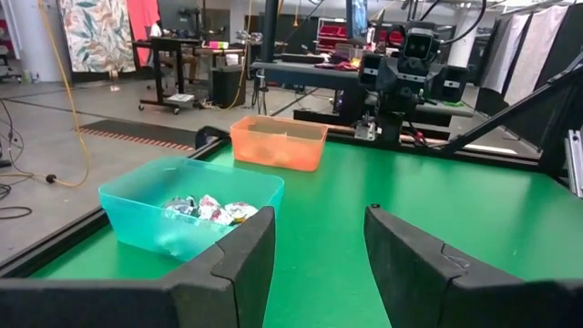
**Question:** Is the teal translucent rectangular plastic bin at (173, 233) on the gripper's right or left side?
**Answer:** Left.

**Question:** Is the gripper going to be short of the teal translucent rectangular plastic bin at (173, 233) even after moving 80 millimeters in the direction it points?
**Answer:** Yes.

